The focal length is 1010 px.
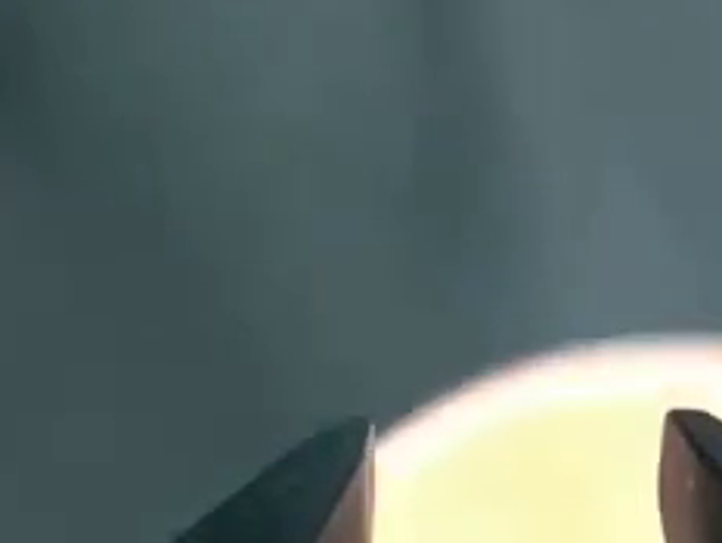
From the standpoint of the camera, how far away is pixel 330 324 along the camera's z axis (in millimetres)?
414

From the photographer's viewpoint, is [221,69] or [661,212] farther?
[221,69]

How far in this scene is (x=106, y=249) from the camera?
1.438 ft

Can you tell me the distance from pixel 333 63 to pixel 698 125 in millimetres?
159

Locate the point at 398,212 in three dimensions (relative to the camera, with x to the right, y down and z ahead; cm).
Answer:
(1.6, -2.5, 42.1)

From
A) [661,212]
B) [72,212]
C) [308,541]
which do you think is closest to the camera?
[308,541]

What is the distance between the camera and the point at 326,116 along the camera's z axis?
437 millimetres

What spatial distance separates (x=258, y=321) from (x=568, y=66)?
0.170 metres

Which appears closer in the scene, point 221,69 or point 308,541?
point 308,541

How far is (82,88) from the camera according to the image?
18.03 inches

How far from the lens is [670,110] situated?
1.351ft

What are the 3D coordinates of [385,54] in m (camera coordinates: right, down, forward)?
(0.012, -0.095, 0.439)

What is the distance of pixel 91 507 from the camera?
0.412 meters

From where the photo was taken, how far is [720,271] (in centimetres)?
39.3

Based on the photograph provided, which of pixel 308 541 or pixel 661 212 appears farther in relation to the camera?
pixel 661 212

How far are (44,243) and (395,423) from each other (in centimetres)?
17.4

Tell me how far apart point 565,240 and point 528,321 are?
37 mm

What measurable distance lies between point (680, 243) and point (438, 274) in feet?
0.325

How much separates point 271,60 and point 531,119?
0.119 meters

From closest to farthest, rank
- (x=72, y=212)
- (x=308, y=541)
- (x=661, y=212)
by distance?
(x=308, y=541)
(x=661, y=212)
(x=72, y=212)

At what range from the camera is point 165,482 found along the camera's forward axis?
40.9 centimetres

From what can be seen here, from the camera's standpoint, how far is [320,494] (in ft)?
0.270

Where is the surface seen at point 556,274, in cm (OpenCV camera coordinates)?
(8.0, 0.1, 40.4)
